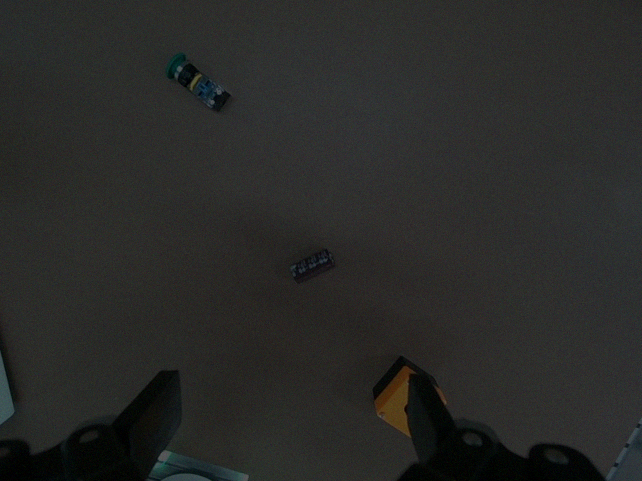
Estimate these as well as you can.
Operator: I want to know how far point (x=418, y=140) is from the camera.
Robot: That's 54.0 centimeters.
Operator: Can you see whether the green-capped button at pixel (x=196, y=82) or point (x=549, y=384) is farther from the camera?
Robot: Point (x=549, y=384) is farther.
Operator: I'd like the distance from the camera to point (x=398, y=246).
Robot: I'd say 57.1 centimeters.
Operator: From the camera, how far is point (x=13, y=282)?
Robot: About 59.3 centimeters from the camera.
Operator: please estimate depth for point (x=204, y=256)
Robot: Somewhere near 57.9 centimeters.
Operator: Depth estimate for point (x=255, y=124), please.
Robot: Close to 53.9 centimeters.
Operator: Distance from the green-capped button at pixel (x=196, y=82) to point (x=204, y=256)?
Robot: Around 24.1 centimeters, point to point.
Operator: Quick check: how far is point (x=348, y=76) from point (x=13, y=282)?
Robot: It comes to 59.0 centimeters.
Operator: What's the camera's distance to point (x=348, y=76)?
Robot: It's 52.4 centimeters away.
